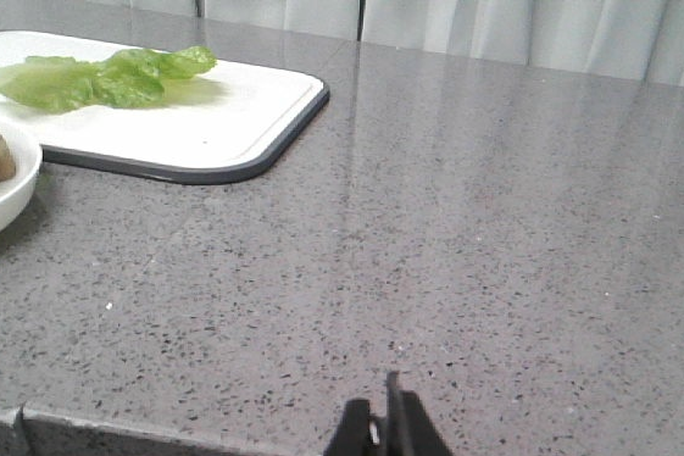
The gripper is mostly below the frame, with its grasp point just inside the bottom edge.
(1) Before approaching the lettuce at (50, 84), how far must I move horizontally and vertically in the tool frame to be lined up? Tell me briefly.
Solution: It's 21.2 cm left and 5.1 cm up.
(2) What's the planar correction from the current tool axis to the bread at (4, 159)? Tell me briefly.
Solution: Move 19.0 cm left and 2.0 cm up.
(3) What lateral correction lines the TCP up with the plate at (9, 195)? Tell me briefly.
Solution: Close to 16.0 cm left.
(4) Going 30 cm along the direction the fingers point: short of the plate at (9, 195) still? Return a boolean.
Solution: False
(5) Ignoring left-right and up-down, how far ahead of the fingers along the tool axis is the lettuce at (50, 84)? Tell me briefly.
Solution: Estimated 30.8 cm.
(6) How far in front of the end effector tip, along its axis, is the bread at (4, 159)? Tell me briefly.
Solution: Still 20.7 cm.
